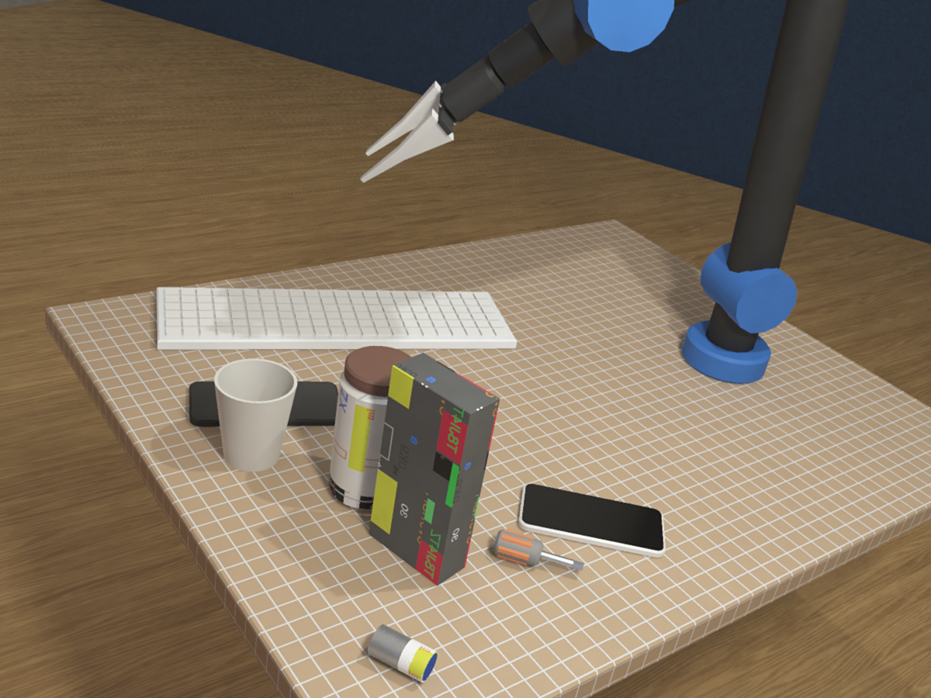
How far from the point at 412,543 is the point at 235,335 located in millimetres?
401

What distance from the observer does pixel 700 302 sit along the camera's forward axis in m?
1.481

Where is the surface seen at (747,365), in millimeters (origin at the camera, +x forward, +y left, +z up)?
(1269, -357, -21)

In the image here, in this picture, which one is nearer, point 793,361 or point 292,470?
point 292,470

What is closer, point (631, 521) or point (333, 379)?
point (631, 521)

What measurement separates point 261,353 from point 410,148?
13.21 inches

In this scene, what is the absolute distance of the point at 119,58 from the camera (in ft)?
13.466

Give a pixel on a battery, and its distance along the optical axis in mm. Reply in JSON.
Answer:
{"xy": [403, 653], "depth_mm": 785}

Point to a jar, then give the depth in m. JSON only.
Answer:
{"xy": [361, 423], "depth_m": 0.904}

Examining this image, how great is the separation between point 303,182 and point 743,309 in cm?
227.2

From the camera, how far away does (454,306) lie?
4.299ft

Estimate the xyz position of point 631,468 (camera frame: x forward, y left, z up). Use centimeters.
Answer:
(108.8, -18.0, -12.9)

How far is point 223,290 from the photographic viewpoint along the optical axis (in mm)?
1252

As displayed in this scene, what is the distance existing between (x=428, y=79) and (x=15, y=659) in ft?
10.688

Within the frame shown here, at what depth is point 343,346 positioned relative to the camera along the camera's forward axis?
3.947ft

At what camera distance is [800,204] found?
383.7cm

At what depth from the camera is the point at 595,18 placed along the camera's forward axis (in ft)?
2.889

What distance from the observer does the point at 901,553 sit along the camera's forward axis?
6.759 feet

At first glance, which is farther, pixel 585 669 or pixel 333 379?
pixel 333 379
